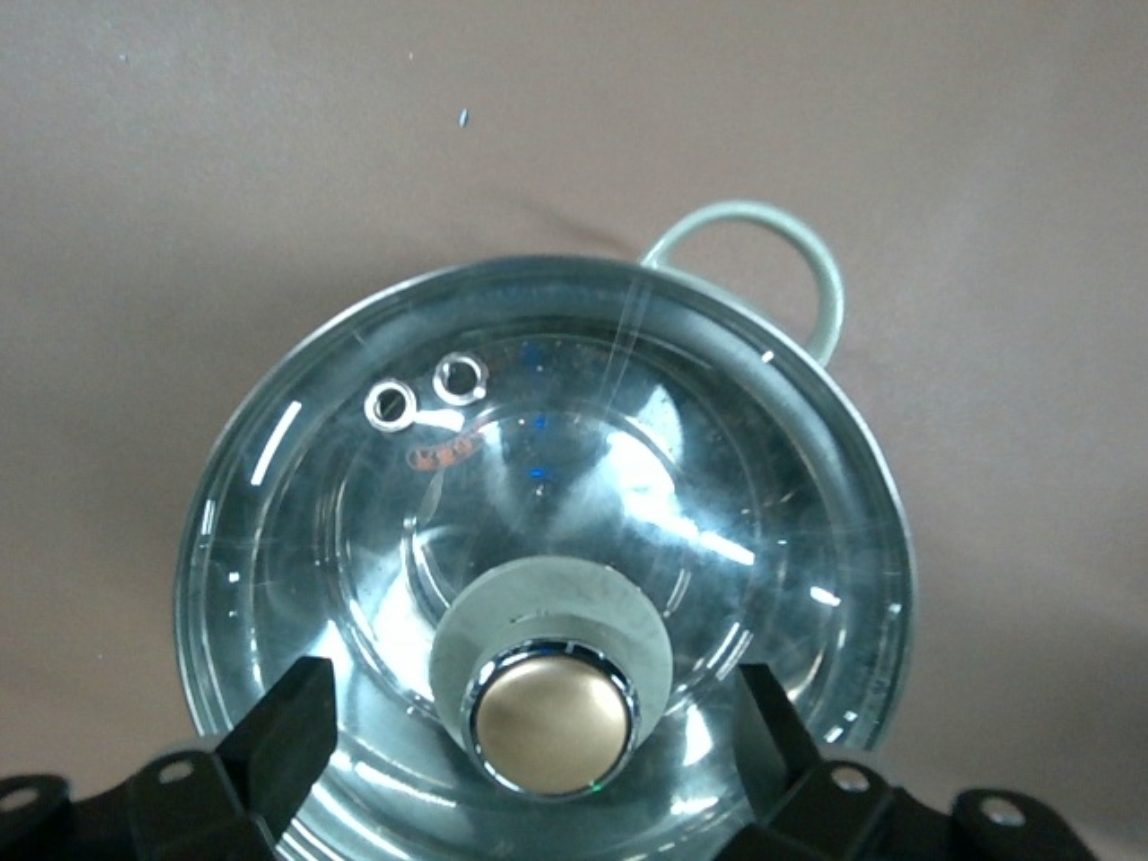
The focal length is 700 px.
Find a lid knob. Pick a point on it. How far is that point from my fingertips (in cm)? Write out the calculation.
Where the fingertips would meet: pixel (535, 701), depth ≈ 16.4 cm
Lid knob: pixel (551, 718), depth ≈ 16.5 cm
Ahead = object depth − fingertip depth = 16.5 − 16.4 = 0.1 cm
Right of the fingertips ≈ 0.4 cm
Down from the fingertips ≈ 0.4 cm
Distance = √(ahead² + right² + down²) = √(0.1² + 0.4² + 0.4²) = 0.6 cm
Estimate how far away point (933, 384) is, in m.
0.360
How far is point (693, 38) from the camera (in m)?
0.325
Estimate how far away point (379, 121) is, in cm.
32.3
